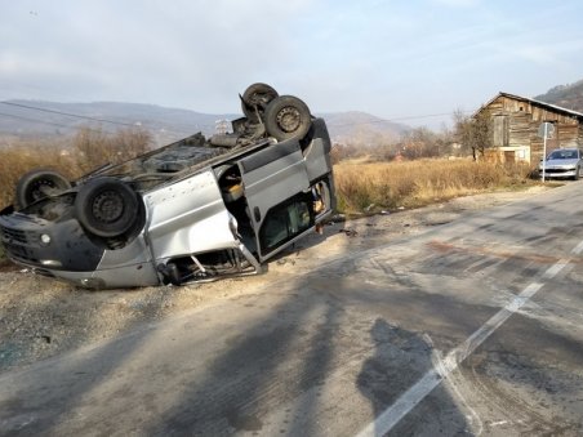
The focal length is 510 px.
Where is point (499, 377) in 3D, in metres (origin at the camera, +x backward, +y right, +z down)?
(-3.75, 1.54, 1.17)

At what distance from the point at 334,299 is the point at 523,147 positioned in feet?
118

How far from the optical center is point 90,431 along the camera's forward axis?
3.27 m

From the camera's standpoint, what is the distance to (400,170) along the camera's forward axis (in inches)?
945

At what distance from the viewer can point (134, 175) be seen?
711cm

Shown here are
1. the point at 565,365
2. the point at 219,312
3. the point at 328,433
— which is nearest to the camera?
the point at 328,433

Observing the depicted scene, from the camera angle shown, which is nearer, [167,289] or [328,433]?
[328,433]

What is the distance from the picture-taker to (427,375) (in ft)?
12.4

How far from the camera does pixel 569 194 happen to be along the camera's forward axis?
679 inches

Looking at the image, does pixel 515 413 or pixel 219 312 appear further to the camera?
pixel 219 312

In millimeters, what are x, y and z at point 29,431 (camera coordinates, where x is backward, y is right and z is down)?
(-3318, -1683, 1365)

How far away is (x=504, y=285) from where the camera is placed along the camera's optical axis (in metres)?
6.24

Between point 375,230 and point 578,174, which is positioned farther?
point 578,174

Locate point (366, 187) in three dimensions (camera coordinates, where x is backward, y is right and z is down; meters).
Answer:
(-16.68, 2.47, -1.01)

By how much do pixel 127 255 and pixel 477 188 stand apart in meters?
17.9

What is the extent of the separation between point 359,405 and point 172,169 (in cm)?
449

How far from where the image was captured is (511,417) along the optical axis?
3.18 metres

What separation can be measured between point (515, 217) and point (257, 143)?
7.59 meters

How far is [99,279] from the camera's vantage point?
597 cm

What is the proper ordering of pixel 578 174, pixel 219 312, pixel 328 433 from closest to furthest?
pixel 328 433, pixel 219 312, pixel 578 174

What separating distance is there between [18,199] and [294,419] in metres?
5.71

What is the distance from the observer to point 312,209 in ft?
26.4

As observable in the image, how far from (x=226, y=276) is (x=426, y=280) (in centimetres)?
261
